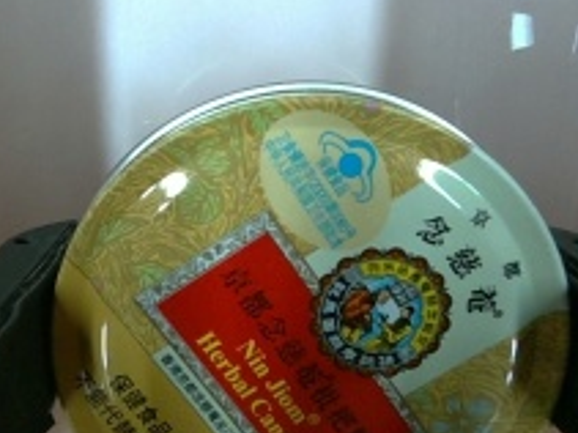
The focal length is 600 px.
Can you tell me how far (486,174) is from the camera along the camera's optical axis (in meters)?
0.067

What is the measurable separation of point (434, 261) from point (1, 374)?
4.9 cm

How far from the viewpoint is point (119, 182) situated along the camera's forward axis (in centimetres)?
6.7

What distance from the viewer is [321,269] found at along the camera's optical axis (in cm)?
6.6

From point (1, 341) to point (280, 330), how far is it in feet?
0.100

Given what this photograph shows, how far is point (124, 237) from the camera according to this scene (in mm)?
66

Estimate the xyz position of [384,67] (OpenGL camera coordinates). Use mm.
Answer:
(19, 31, -125)

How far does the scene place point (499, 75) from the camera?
0.418 feet

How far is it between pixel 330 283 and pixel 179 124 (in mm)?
24

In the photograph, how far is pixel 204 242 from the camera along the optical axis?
6.5 cm

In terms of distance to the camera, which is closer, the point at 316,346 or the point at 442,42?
the point at 316,346

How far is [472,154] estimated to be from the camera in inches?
2.62

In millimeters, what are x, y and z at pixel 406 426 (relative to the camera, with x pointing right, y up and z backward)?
(14, -25, -71)

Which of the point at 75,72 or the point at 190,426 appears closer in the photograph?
the point at 190,426

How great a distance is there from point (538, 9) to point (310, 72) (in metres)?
0.047

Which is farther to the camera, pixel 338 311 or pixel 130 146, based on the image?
pixel 130 146

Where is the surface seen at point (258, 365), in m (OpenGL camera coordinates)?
(-0.004, -0.017, -0.068)

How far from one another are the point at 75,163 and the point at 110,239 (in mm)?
66

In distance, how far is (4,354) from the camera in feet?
0.204

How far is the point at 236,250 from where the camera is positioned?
2.58 inches
